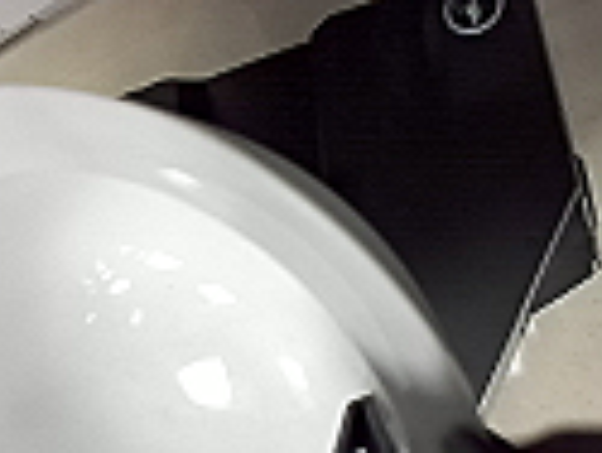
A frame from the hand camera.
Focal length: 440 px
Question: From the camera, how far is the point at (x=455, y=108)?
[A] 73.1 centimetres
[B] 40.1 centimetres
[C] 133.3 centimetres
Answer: B

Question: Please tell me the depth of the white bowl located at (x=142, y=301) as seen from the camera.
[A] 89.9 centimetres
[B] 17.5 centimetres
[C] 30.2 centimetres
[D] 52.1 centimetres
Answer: B

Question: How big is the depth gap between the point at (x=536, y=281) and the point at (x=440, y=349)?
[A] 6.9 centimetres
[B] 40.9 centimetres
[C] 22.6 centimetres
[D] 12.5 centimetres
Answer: C

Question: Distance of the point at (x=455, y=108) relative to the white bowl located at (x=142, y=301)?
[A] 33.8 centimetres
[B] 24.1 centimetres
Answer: A

